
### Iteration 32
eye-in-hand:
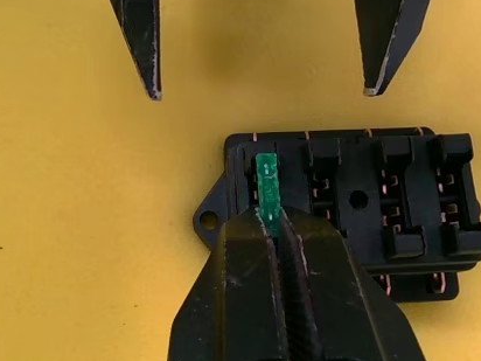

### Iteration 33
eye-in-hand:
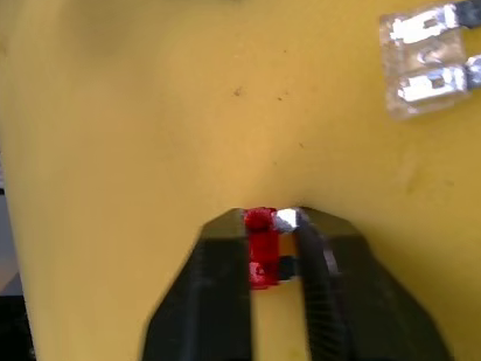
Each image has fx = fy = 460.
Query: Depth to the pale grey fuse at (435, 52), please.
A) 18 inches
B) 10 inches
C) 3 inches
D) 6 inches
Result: C
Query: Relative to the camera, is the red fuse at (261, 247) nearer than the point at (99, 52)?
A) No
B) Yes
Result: B
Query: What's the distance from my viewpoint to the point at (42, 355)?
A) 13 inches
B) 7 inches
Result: B
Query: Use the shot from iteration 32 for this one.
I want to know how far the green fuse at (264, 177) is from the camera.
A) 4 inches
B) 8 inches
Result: A
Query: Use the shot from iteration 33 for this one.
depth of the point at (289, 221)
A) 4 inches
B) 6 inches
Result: A
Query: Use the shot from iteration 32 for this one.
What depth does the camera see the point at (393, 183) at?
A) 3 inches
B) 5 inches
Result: B
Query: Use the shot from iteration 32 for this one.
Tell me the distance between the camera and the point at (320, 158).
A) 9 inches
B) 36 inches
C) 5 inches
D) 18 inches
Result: C
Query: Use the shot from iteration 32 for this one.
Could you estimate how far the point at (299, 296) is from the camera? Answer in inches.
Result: 3 inches
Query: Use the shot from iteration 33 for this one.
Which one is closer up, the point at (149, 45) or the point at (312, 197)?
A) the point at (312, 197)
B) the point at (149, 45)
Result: A
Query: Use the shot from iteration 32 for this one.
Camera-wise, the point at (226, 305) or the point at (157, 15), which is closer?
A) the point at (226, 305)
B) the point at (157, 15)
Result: A
